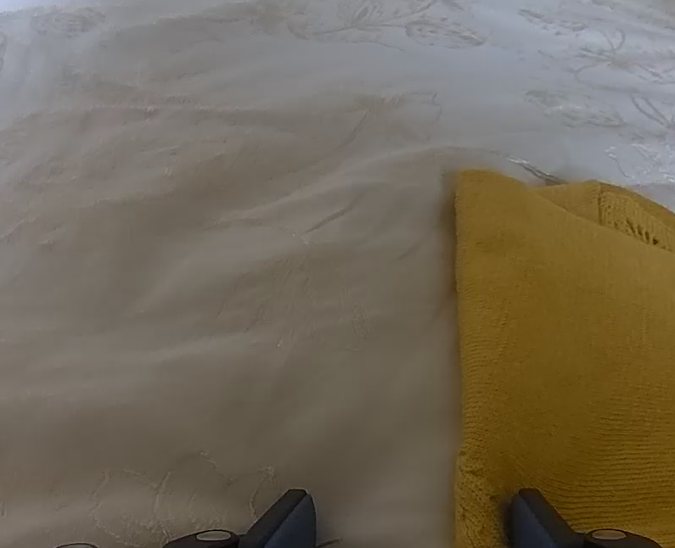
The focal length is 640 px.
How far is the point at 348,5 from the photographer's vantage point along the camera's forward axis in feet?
1.55

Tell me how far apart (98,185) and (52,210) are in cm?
2.2

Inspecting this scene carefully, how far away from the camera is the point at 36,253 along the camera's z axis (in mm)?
203

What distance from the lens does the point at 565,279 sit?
19.1 centimetres

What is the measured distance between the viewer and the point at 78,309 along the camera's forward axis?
7.05 inches

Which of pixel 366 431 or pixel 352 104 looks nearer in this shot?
pixel 366 431

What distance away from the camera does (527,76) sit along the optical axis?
37.4 cm

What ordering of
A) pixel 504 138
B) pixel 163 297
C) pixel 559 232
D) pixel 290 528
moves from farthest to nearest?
pixel 504 138 → pixel 559 232 → pixel 163 297 → pixel 290 528

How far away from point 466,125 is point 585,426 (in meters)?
0.18

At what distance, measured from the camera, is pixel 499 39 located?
1.451ft

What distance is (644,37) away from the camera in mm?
512

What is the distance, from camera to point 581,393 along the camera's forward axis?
157 mm

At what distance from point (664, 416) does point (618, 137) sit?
0.20 metres

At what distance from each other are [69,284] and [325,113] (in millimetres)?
153

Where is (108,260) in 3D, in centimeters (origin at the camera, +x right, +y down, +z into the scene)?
(-7.6, -0.6, 19.9)

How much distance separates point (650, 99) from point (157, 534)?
39.0 cm

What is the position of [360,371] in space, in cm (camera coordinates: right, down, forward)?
(0.6, 2.6, 16.3)

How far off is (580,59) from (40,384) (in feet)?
1.38

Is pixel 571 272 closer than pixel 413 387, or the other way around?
pixel 413 387

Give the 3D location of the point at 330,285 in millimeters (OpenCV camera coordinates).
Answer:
(-2, 3, 192)

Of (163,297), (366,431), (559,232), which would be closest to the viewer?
(366,431)

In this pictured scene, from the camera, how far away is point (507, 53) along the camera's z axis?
0.41 meters

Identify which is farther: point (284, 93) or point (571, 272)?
point (284, 93)
